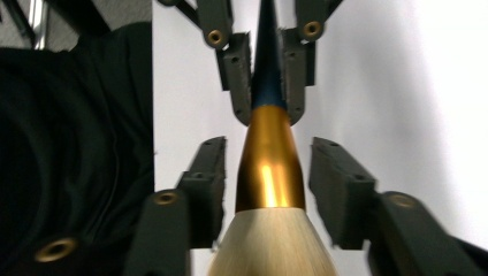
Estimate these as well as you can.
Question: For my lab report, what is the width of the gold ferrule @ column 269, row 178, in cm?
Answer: 1.9 centimetres.

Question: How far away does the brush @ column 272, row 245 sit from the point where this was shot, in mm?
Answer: 64 millimetres.

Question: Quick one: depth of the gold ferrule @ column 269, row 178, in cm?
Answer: 7.7 centimetres.

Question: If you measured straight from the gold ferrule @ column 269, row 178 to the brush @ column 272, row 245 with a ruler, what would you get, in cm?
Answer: 2.0 centimetres.

